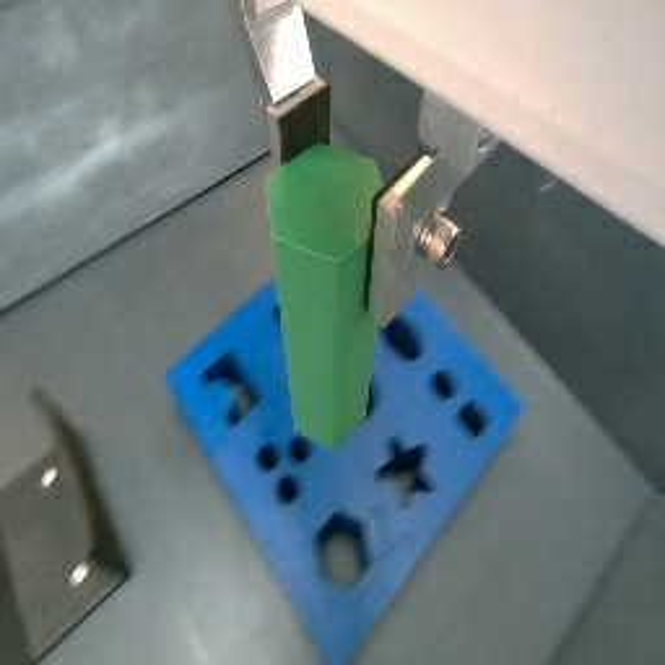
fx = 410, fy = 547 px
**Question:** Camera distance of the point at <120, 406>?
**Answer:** 40.0 centimeters

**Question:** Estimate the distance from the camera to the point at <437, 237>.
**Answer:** 10.7 centimeters

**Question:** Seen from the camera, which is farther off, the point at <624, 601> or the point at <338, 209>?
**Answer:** The point at <624, 601>

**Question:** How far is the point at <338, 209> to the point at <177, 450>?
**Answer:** 32.0 centimeters

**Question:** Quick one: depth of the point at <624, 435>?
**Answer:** 38.5 centimeters

